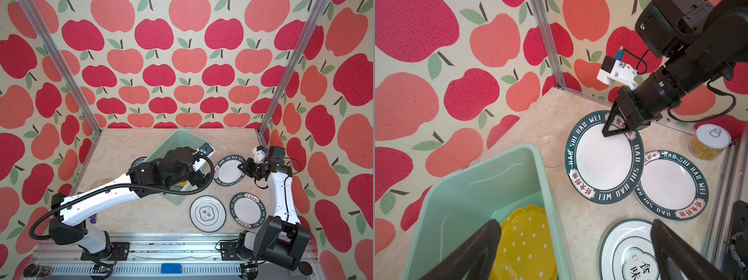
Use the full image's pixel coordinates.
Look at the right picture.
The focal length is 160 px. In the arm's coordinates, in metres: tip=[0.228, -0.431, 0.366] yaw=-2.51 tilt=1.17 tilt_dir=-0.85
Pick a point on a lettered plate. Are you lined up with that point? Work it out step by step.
Lettered plate: at (603, 167)
Going straight down, the gripper lands at: (604, 262)
Offset right in the picture ≈ 0.025 m
Offset up in the picture ≈ 0.146 m
Picture right, in the arm's axes = (cos(yaw), sin(yaw)) = (cos(-2.51), sin(-2.51)) = (-0.807, -0.590)
Picture up, in the arm's axes = (-sin(yaw), cos(yaw)) = (0.590, -0.807)
Move = offset right × picture right + offset up × picture up = 0.025 × (-0.807, -0.590) + 0.146 × (0.590, -0.807) = (0.066, -0.133) m
Goal = tip + move = (0.228, -0.431) + (0.066, -0.133) = (0.294, -0.564) m
Length of the move = √(0.066² + (-0.133)²) = 0.148 m
Lined up (within 0.02 m)? 0.148 ≥ 0.02, so no
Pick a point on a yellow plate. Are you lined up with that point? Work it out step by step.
Yellow plate: at (523, 242)
Going straight down, the gripper lands at: (604, 262)
Offset right in the picture ≈ -0.200 m
Offset up in the picture ≈ 0.043 m
Picture right, in the arm's axes = (cos(yaw), sin(yaw)) = (cos(-2.51), sin(-2.51)) = (-0.807, -0.590)
Picture up, in the arm's axes = (-sin(yaw), cos(yaw)) = (0.590, -0.807)
Move = offset right × picture right + offset up × picture up = -0.200 × (-0.807, -0.590) + 0.043 × (0.590, -0.807) = (0.187, 0.083) m
Goal = tip + move = (0.228, -0.431) + (0.187, 0.083) = (0.415, -0.348) m
Length of the move = √(0.187² + 0.083²) = 0.205 m
Lined up (within 0.02 m)? 0.205 ≥ 0.02, so no
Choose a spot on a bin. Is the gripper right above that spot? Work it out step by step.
Bin: at (469, 184)
Going straight down, the gripper lands at: (604, 262)
Offset right in the picture ≈ -0.293 m
Offset up in the picture ≈ 0.139 m
Picture right, in the arm's axes = (cos(yaw), sin(yaw)) = (cos(-2.51), sin(-2.51)) = (-0.807, -0.590)
Picture up, in the arm's axes = (-sin(yaw), cos(yaw)) = (0.590, -0.807)
Move = offset right × picture right + offset up × picture up = -0.293 × (-0.807, -0.590) + 0.139 × (0.590, -0.807) = (0.318, 0.061) m
Goal = tip + move = (0.228, -0.431) + (0.318, 0.061) = (0.546, -0.370) m
Length of the move = √(0.318² + 0.061²) = 0.324 m
Lined up (within 0.02 m)? 0.324 ≥ 0.02, so no
